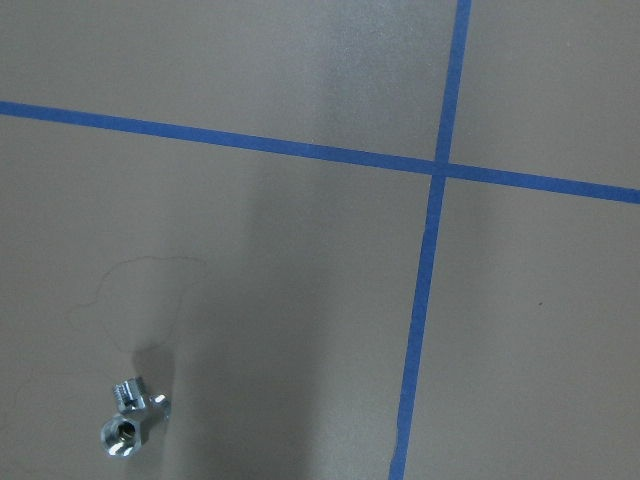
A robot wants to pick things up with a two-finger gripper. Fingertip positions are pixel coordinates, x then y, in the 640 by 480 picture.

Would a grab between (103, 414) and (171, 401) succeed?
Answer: Yes

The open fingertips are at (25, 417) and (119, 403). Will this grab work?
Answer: No

